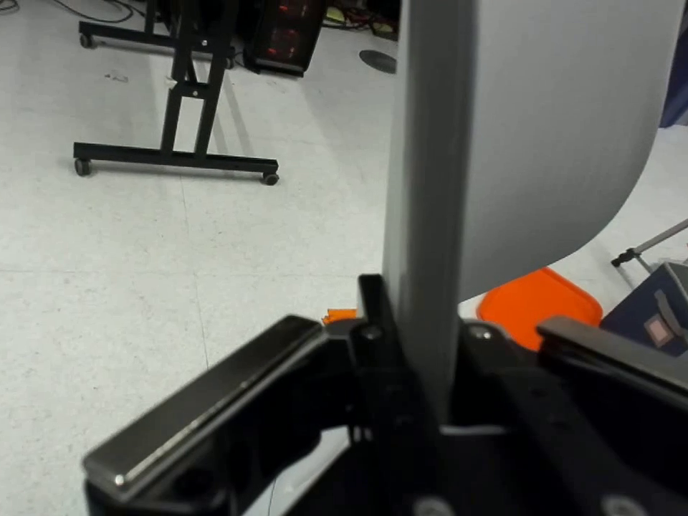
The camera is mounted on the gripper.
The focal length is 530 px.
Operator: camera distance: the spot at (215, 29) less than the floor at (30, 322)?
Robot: No.
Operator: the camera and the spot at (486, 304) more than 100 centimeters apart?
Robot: Yes.
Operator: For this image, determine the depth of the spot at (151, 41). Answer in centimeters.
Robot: 186
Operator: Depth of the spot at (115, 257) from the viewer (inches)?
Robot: 46
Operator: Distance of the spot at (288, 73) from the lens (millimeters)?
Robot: 2143
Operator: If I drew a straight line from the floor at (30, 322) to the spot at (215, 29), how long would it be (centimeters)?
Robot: 75
